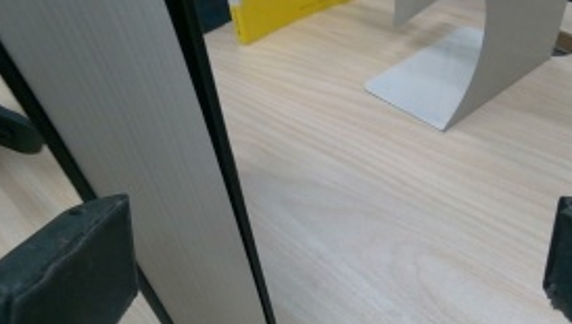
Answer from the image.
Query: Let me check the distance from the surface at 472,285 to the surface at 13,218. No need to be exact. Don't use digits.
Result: twenty-nine centimetres
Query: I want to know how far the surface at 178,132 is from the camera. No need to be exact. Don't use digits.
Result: twelve centimetres
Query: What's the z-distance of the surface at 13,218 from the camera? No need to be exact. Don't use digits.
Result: thirty-one centimetres
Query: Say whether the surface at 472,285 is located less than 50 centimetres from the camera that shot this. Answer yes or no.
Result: yes
